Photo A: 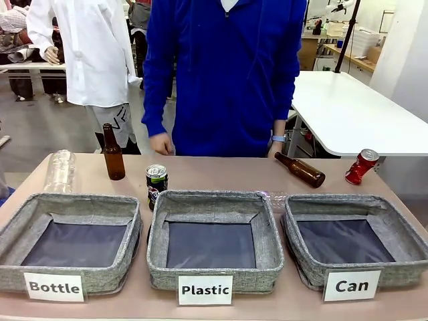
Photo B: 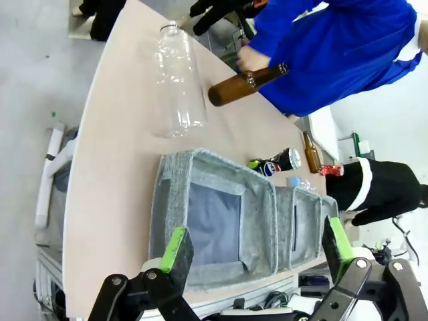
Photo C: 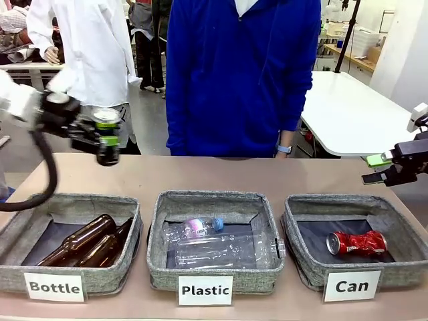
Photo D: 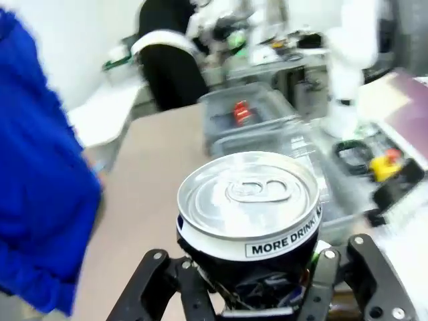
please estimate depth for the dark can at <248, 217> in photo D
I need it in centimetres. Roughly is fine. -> About 9 cm
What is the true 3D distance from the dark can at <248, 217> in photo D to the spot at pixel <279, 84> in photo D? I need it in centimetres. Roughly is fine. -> About 233 cm
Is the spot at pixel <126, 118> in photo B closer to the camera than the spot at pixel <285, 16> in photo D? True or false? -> True
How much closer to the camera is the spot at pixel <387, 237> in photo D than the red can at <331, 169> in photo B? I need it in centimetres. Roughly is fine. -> 60 cm
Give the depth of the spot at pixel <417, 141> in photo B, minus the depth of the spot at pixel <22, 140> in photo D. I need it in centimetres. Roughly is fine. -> 191 cm
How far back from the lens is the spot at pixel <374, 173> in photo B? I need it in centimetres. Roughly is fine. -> About 132 cm
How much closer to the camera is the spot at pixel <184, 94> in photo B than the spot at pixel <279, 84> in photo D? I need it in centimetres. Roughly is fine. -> 179 cm
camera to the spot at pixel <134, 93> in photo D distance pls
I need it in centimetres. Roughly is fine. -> About 128 cm
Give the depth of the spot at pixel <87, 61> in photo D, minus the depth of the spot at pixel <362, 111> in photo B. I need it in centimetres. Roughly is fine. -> -43 cm
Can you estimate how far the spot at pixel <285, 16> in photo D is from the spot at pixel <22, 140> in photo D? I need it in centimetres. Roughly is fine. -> About 311 cm
